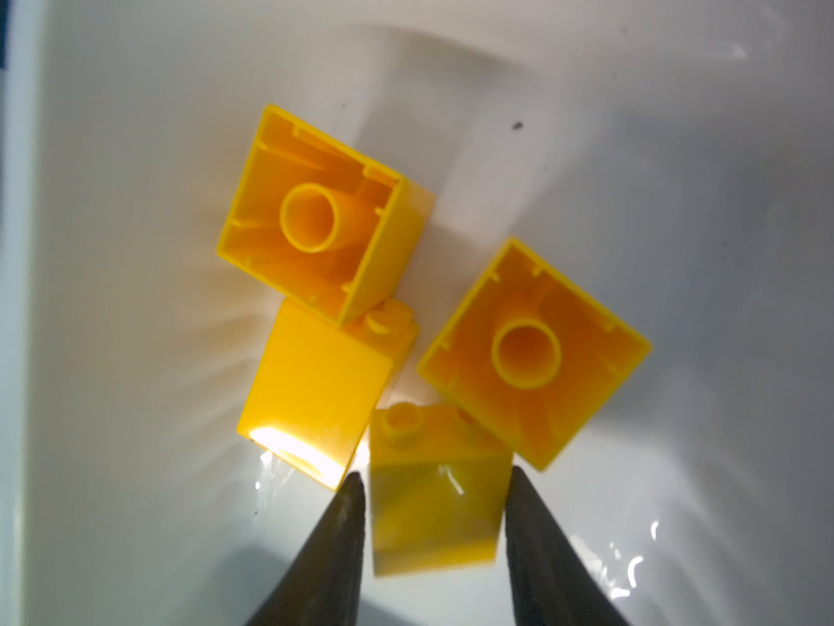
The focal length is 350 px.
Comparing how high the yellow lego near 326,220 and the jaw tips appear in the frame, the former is higher.
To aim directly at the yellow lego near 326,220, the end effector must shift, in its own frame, up.
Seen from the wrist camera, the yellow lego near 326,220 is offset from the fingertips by 2 centimetres to the left.
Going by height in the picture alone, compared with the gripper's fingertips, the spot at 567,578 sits lower.
